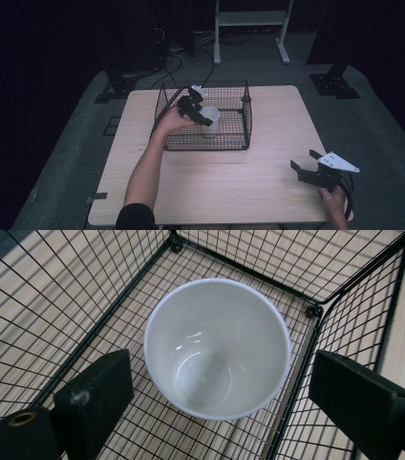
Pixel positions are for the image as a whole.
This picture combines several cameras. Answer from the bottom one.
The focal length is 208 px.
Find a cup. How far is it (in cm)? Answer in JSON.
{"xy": [218, 347], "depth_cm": 19.0}
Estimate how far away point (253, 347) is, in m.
0.14
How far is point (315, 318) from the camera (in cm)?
23.2
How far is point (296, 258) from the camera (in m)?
0.26
